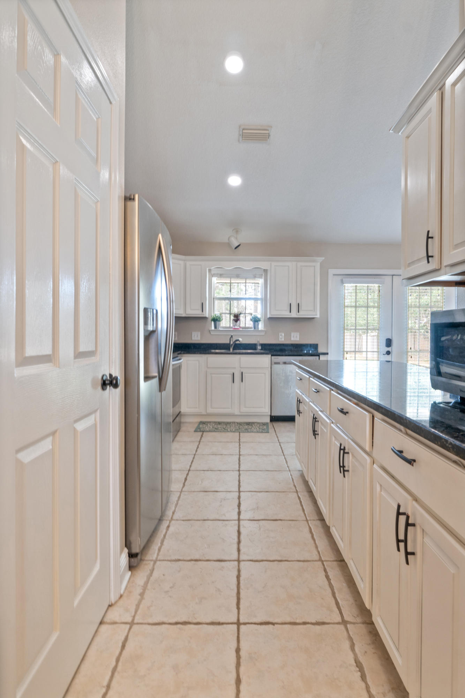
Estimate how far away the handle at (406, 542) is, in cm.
91.8
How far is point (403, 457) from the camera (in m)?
0.969
